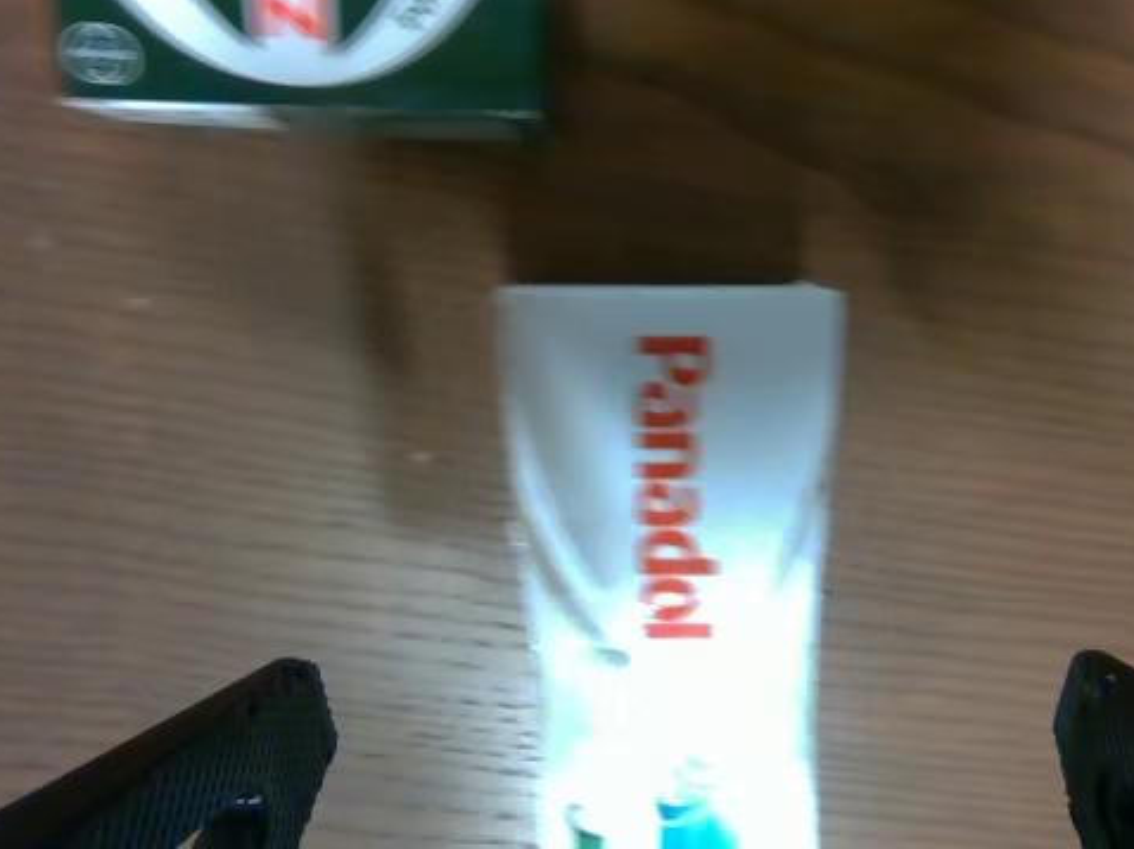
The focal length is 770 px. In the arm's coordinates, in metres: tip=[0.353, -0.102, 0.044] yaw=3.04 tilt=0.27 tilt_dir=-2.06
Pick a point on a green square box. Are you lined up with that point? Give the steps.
Green square box: pixel (409, 65)
Spot straight below the gripper: (653, 613)
Error right in the picture ~ -0.033 m
Error up in the picture ~ 0.078 m
Picture right, in the arm's axes = (cos(yaw), sin(yaw)) = (cos(3.04), sin(3.04)) = (-0.995, 0.101)
Picture up, in the arm's axes = (-sin(yaw), cos(yaw)) = (-0.101, -0.995)
Move = error right * picture right + error up * picture up = -0.033 * (-0.995, 0.101) + 0.078 * (-0.101, -0.995) = (0.025, -0.081) m
New position = tip + move = (0.353, -0.102) + (0.025, -0.081) = (0.378, -0.183) m
Distance to move = sqrt(0.025**2 + (-0.081)**2) = 0.085 m
Lined up (within 0.02 m)? 0.085 >= 0.02, so no
